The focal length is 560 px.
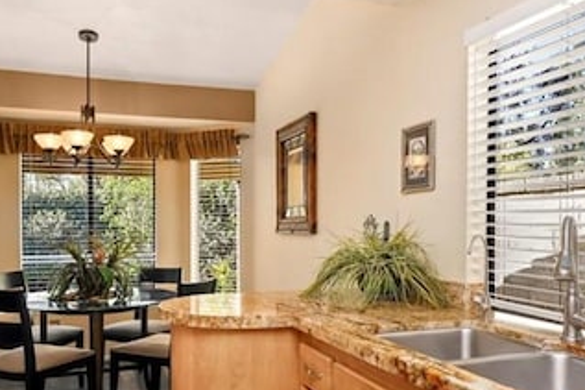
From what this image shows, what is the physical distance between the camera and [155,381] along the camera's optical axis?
13.1ft

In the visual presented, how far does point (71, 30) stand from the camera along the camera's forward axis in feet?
12.8

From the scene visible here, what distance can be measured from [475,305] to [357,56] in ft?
5.30

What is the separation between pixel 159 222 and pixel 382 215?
308 cm

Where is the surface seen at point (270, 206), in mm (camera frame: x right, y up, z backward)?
(-188, -94, -4558)

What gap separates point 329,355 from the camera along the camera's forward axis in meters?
1.88

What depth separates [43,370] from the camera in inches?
128

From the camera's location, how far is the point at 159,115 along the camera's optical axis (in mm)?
4690

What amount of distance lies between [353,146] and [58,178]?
127 inches

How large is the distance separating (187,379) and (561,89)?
1.68m

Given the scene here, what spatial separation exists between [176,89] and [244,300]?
9.15 ft

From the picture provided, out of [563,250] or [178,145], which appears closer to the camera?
[563,250]

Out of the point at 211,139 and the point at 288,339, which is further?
the point at 211,139

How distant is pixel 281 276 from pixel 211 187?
150 centimetres

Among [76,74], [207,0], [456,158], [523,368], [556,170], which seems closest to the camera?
[523,368]

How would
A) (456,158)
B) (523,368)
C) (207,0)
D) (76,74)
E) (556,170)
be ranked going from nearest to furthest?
1. (523,368)
2. (556,170)
3. (456,158)
4. (207,0)
5. (76,74)

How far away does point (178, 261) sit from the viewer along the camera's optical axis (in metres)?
5.40

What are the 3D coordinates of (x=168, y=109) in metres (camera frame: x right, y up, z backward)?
(-1.06, 0.72, -4.72)

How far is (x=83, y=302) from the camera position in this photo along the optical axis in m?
3.70

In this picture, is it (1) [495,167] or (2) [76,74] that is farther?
(2) [76,74]

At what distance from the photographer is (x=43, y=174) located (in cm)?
510

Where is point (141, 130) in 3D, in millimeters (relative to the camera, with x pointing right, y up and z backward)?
(-1415, 598, -5150)

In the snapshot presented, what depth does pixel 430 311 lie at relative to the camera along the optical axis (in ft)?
7.09
